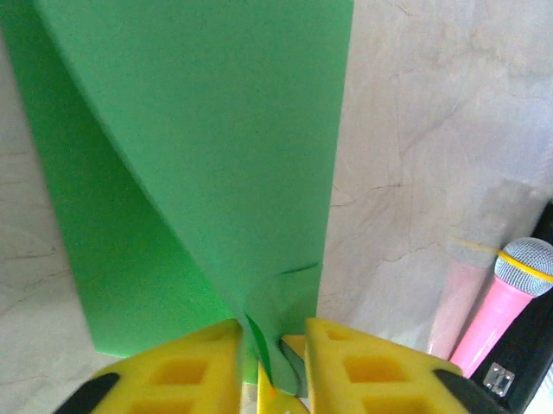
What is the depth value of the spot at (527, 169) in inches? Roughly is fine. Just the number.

12

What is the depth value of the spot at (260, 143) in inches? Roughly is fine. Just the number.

4

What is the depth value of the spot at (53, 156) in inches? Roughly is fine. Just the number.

3

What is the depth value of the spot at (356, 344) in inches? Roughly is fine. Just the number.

3

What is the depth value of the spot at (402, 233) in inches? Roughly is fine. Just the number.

8

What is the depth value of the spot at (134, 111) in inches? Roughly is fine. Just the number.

3

